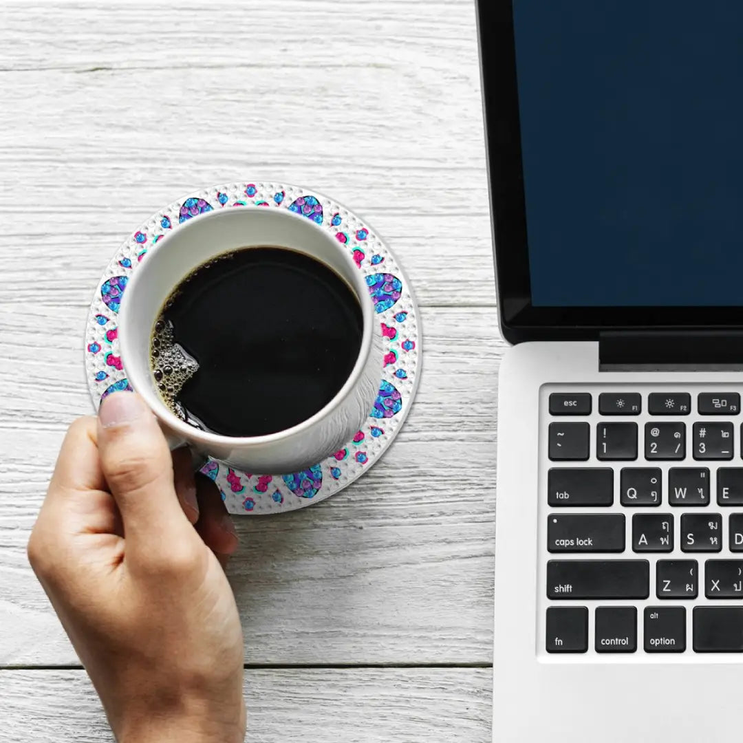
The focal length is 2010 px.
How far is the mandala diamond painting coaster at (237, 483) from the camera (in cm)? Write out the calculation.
Edge pixels: (84, 349), (422, 349)
Real span ≈ 14.7 cm
Span in pixels = 422 - 84 = 338 px
Distance from the camera = focal length · real span / span in pixels = 2010 · 14.7 / 338 = 87.4 cm
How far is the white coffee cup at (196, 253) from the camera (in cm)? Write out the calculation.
Edge pixels: (250, 207), (250, 473)
Real span ≈ 10.6 cm
Span in pixels = 473 - 207 = 266 px
Distance from the camera = focal length · real span / span in pixels = 2010 · 10.6 / 266 = 80.1 cm
